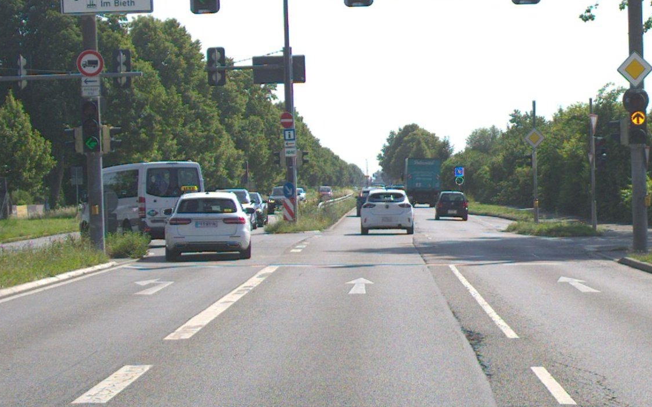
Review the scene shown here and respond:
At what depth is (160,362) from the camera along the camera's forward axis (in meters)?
17.6

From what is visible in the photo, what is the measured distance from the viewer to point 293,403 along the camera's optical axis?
14.4 metres

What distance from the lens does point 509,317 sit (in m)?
23.3

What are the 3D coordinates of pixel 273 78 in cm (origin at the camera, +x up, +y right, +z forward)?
(451, -190, 7197)

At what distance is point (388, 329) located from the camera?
21551 mm

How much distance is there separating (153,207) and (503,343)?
35757 millimetres

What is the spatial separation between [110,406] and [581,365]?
480cm

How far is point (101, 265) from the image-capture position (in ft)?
120

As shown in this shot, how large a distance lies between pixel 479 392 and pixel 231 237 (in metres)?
27.1

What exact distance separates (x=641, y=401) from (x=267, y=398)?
109 inches

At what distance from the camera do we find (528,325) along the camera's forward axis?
2172 centimetres

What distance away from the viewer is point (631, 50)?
43.6 m

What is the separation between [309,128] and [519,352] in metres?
52.1

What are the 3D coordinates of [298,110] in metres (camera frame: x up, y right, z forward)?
(3.28, -0.98, 70.03)

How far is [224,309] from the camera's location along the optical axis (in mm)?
24939

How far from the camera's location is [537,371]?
1683cm

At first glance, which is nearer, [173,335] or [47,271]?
[173,335]

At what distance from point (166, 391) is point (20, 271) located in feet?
53.2

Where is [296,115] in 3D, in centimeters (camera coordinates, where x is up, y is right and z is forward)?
(306, -105, 7006)

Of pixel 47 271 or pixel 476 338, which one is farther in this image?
pixel 47 271
